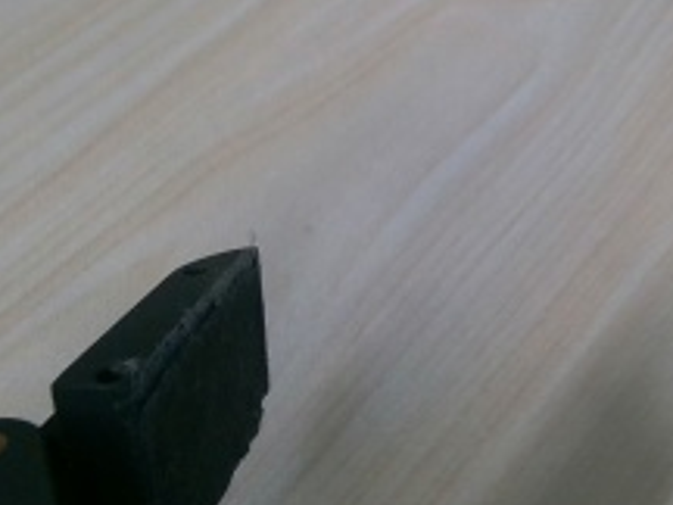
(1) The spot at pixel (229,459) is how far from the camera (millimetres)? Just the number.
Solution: 88
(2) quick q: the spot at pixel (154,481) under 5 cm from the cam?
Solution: no
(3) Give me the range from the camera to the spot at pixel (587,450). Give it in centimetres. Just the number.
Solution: 11.3
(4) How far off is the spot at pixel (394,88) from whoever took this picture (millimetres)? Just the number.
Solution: 147
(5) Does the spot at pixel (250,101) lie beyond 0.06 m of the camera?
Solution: yes
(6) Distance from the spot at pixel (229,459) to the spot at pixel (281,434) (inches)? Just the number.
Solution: 1.4
